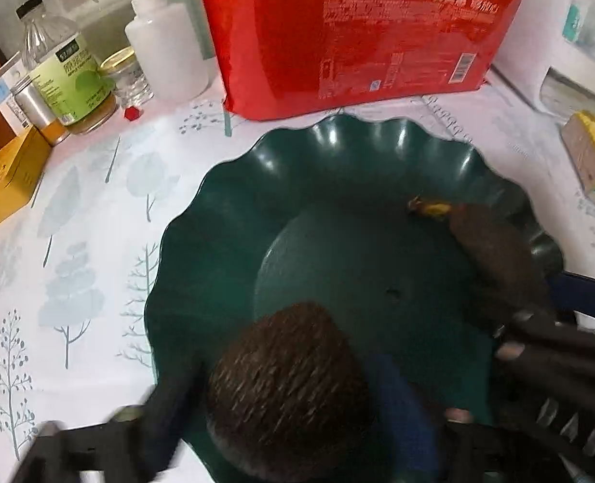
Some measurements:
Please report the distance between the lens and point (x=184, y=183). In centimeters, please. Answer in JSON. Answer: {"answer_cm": 20.5}
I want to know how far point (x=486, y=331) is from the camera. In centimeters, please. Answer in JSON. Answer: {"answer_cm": 13.2}
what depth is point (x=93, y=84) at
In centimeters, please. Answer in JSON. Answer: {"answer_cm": 23.4}
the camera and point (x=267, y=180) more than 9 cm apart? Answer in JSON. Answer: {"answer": true}
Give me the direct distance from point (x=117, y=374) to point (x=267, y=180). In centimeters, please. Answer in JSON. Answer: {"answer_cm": 14.9}
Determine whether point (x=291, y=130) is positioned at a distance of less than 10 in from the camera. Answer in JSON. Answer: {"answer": true}
